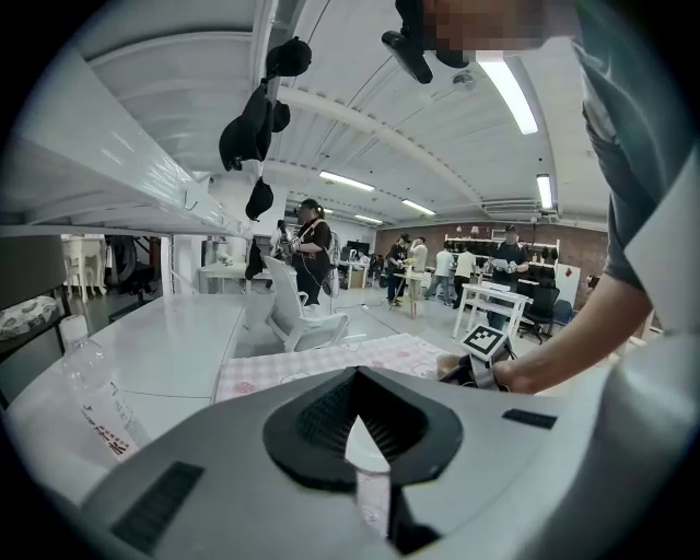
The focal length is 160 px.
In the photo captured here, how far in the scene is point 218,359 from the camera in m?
0.375

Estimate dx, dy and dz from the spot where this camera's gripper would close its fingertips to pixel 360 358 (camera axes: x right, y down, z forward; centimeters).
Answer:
(1.6, 16.4, 34.9)

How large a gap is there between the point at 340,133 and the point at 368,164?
967mm

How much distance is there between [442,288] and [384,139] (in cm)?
376.8

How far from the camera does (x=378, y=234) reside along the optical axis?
209.03 inches

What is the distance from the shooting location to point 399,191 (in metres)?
3.864

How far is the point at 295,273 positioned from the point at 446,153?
2.950 metres

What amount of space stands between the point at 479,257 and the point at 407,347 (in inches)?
167.31

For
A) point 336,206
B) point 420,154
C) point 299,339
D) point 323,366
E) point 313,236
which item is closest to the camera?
point 323,366

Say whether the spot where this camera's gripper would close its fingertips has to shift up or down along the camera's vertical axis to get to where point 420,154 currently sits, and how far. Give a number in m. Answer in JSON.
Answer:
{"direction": "up", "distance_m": 2.095}

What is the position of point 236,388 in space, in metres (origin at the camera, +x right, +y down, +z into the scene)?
(-0.242, 0.220, 0.270)

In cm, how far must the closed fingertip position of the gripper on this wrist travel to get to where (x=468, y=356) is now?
22.5

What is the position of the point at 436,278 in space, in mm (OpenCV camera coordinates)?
(2304, -156, 4197)

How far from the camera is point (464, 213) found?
3929 mm

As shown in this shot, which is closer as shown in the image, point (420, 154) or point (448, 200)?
point (420, 154)

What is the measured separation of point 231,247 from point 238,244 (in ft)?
0.717

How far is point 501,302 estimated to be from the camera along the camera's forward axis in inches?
77.15

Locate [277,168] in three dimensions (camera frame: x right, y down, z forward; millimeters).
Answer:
(-1633, -2522, 2999)

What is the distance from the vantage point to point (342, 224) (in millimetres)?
5148

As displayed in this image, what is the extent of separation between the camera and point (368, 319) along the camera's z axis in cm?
252.3

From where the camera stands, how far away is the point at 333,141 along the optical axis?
2264 mm

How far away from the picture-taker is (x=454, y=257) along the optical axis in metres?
3.979

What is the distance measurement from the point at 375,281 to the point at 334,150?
372.7cm

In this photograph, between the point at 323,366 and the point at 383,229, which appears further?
the point at 383,229

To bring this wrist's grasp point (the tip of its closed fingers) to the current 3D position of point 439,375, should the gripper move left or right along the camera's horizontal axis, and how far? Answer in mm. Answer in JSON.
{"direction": "right", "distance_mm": 218}

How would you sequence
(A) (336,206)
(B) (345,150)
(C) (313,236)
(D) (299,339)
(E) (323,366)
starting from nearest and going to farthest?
(E) (323,366) < (D) (299,339) < (C) (313,236) < (B) (345,150) < (A) (336,206)

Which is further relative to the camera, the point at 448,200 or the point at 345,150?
the point at 448,200
